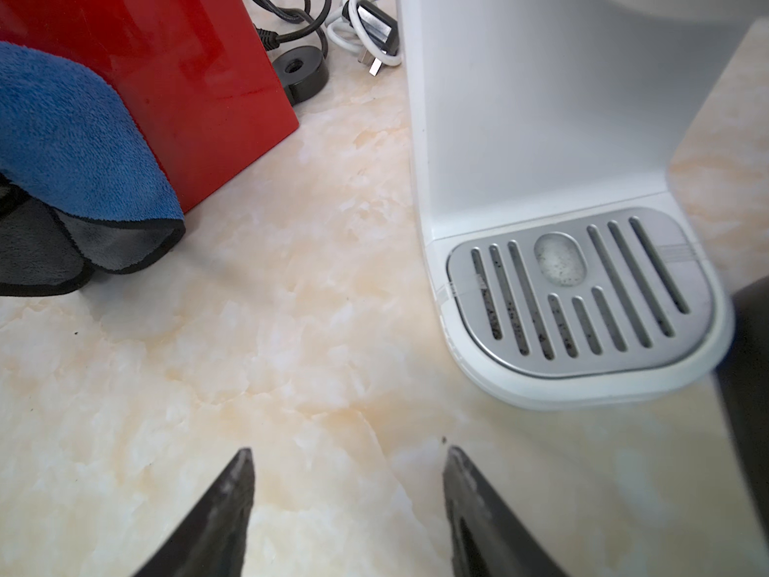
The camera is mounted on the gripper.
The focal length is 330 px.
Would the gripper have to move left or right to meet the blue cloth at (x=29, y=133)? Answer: Left
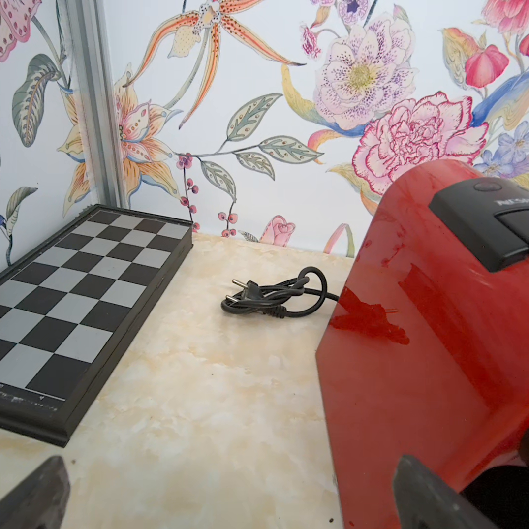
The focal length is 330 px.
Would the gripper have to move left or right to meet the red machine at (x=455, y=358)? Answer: Right
